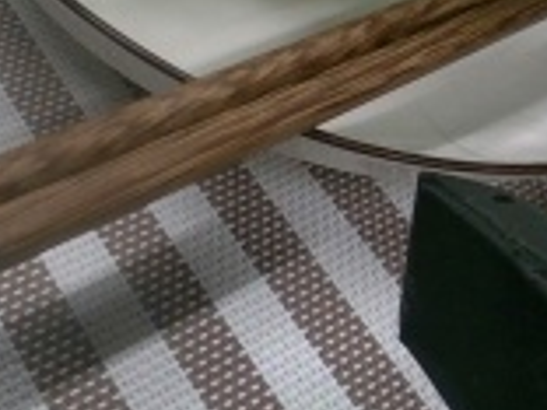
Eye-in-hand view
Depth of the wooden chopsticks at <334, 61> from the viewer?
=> 11.2 centimeters
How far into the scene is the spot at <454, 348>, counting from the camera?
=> 9.7 centimeters
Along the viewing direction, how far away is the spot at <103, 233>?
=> 13.4 centimeters
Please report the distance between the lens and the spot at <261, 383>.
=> 13.1 centimeters
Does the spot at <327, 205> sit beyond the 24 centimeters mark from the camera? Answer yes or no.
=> No
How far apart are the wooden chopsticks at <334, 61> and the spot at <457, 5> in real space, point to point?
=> 3.4 centimeters
